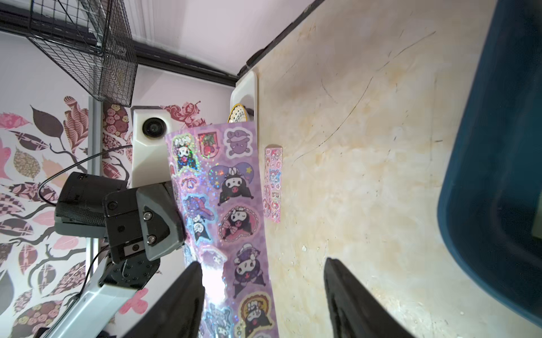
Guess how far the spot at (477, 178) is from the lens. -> 14.6 centimetres.
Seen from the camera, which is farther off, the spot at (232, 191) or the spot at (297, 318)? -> The spot at (297, 318).
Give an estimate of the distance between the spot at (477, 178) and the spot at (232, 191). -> 18.7 centimetres.
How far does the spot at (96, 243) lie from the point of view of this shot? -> 58.9 centimetres.
